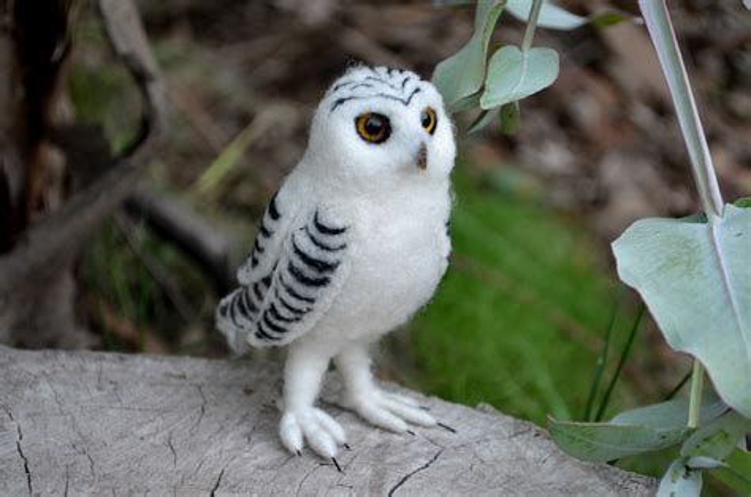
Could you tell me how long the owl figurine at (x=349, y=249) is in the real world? 15.2 centimetres.
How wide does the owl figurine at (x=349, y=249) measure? 7.2 centimetres.
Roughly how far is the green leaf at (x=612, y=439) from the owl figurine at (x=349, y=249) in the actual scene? 12.1 centimetres.
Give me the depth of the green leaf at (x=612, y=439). 57.7 centimetres.
